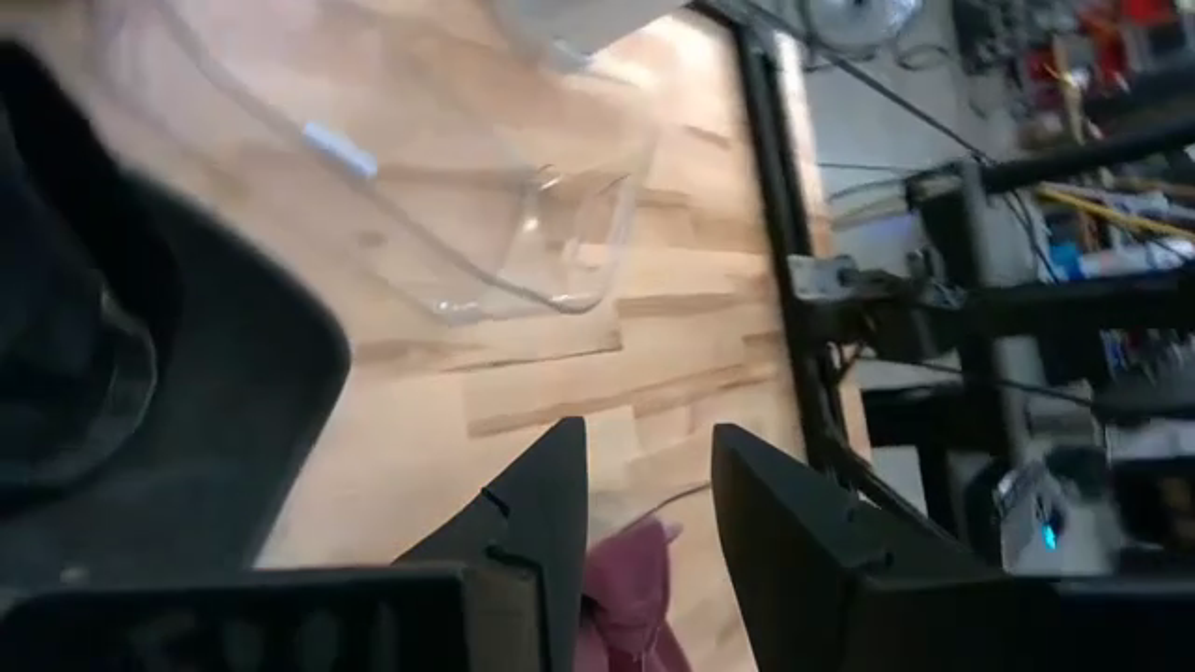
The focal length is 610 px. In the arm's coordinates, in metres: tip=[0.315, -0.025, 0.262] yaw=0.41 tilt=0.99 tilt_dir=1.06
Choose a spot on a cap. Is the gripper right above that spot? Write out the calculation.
Cap: at (112, 374)
Going straight down, the gripper lands at: (201, 449)
Gap right in the picture ≈ -0.035 m
Gap up in the picture ≈ 0.029 m
Picture right, in the arm's axes = (cos(yaw), sin(yaw)) = (cos(0.41), sin(0.41)) = (0.917, 0.399)
Picture up, in the arm's axes = (-sin(yaw), cos(yaw)) = (-0.399, 0.917)
Move = gap right × picture right + gap up × picture up = -0.035 × (0.917, 0.399) + 0.029 × (-0.399, 0.917) = (-0.044, 0.013) m
Goal = tip + move = (0.315, -0.025) + (-0.044, 0.013) = (0.271, -0.012) m
Distance to move = √((-0.044)² + 0.013²) = 0.046 m
Lined up (within 0.02 m)? 0.046 ≥ 0.02, so no
